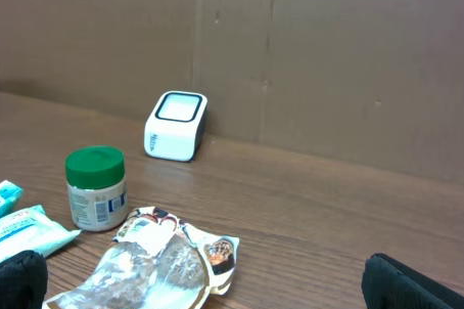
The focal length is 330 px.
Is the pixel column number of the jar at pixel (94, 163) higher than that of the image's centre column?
no
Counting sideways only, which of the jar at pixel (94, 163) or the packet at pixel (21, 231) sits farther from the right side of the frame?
the packet
